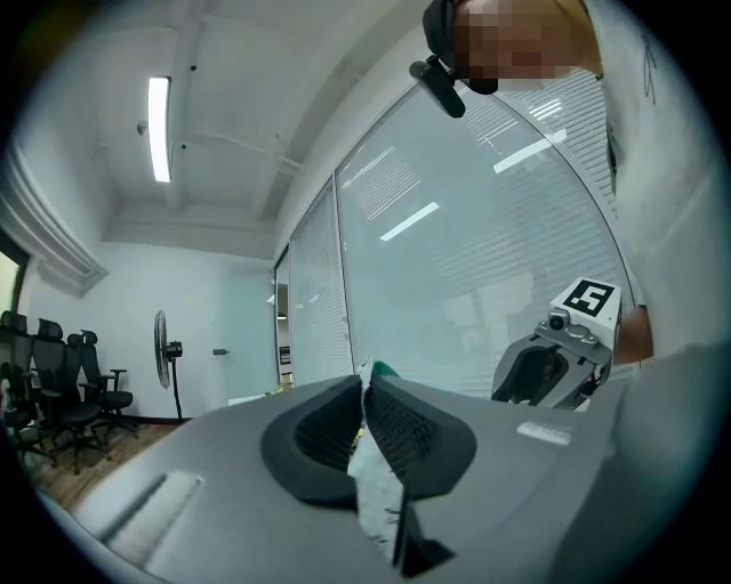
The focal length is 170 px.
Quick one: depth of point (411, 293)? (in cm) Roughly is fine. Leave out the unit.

65

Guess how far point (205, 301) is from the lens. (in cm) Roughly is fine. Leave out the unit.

188

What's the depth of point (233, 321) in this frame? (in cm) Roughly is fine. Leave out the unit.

208

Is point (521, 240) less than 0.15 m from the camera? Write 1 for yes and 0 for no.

0

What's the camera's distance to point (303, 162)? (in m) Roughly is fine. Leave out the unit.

2.10

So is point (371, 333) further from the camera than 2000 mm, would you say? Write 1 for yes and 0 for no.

0

